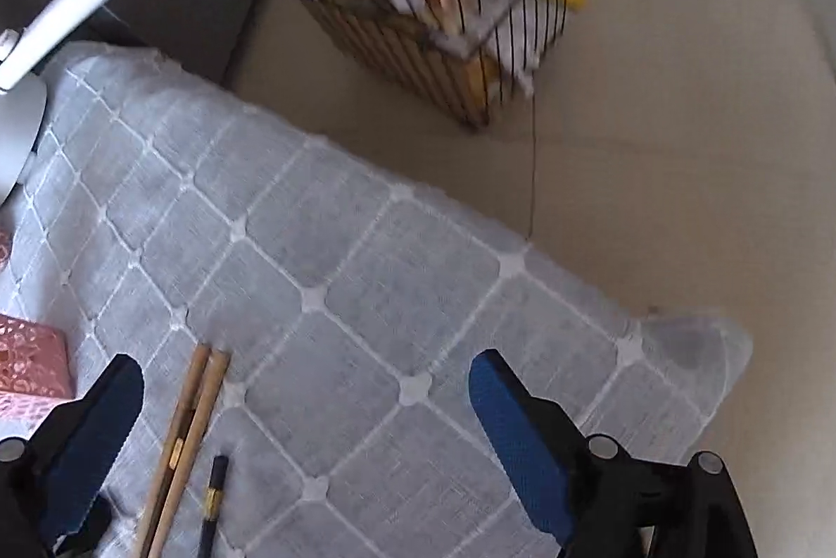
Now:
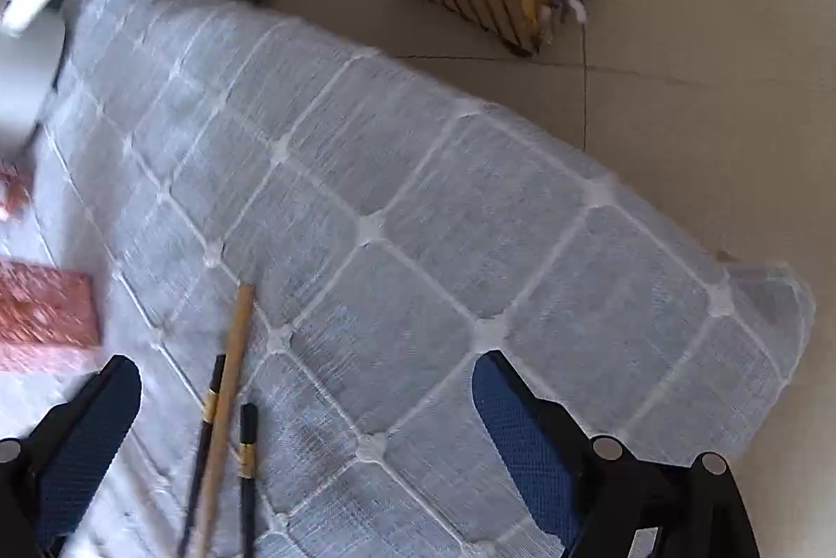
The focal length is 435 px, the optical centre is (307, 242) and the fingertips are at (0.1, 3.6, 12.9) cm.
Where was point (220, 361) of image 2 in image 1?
[183, 413]
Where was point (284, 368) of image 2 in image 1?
[239, 420]
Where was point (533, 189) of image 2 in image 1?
[455, 262]
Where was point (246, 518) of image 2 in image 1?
[201, 557]
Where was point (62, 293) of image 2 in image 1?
[38, 345]
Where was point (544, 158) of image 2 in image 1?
[465, 236]
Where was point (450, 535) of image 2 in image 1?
out of view
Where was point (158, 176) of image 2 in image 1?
[130, 245]
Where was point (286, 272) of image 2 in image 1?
[240, 336]
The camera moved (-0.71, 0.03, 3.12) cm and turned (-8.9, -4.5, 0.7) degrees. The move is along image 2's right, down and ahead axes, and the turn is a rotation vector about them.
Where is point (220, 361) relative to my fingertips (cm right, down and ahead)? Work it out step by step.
In image 1: (183, 413)
Lens distortion: too large to triangulate
Depth: about 22.9 cm
Right of the camera: about -4.8 cm
Down from the camera: about 6.5 cm
From the fingertips = (right, down, depth) - fingertips = (-4.8, 6.5, 22.9) - (0.1, 3.6, 12.9) = (-4.9, 2.9, 10.0) cm
Between the fingers? no
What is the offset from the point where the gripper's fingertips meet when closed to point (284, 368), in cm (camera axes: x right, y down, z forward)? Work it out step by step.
In image 1: (239, 420)
Lens distortion: too large to triangulate
Depth: about 20.9 cm
Right of the camera: about -1.1 cm
Down from the camera: about 6.3 cm
From the fingertips = (right, down, depth) - fingertips = (-1.1, 6.3, 20.9) - (0.1, 3.6, 12.9) = (-1.2, 2.7, 8.0) cm
Between the fingers? no
